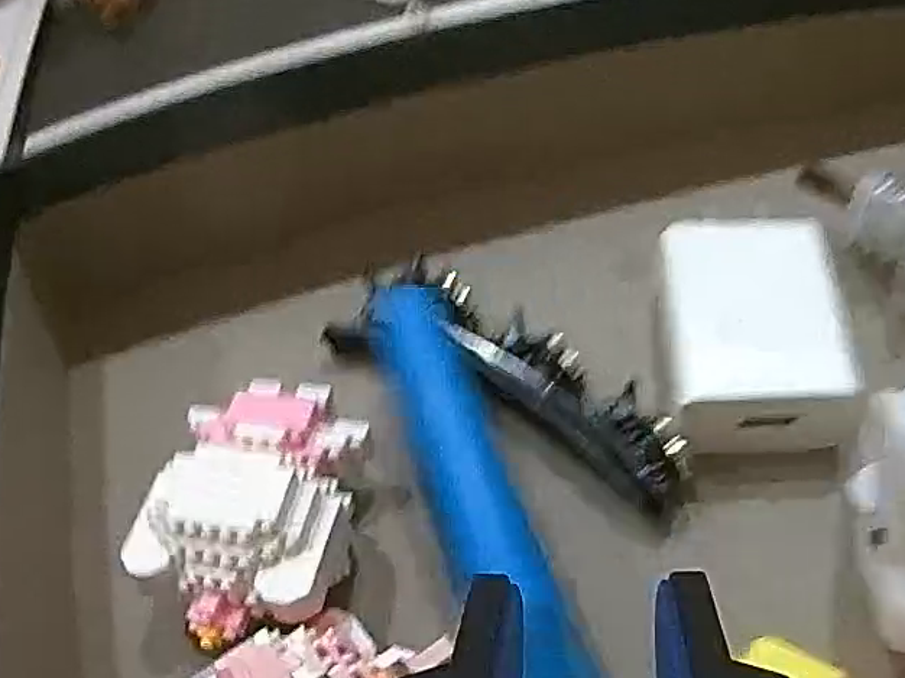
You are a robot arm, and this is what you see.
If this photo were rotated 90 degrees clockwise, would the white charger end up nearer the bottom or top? Bottom.
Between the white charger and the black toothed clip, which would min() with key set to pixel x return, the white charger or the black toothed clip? The black toothed clip.
